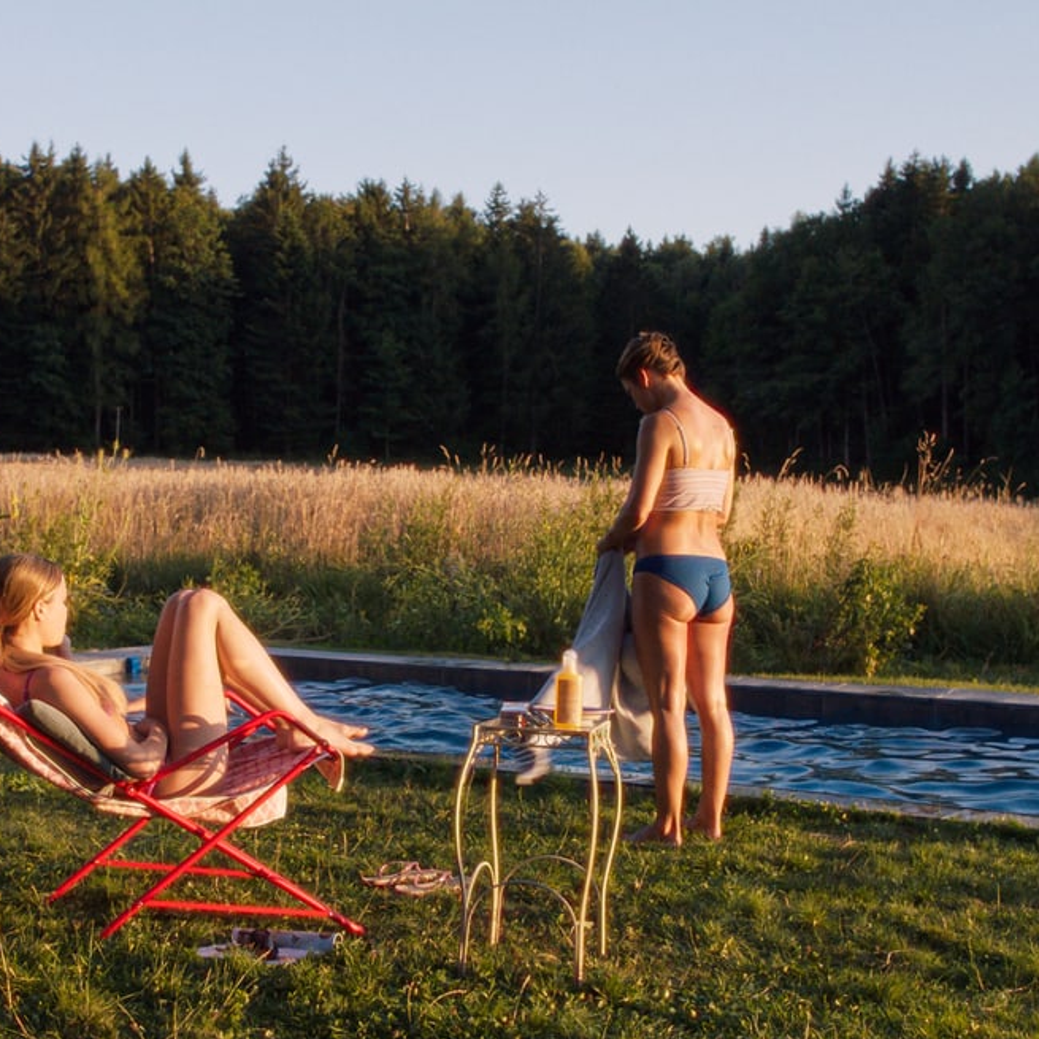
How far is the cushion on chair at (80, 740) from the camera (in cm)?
380.7
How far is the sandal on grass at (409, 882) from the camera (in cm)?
404.3
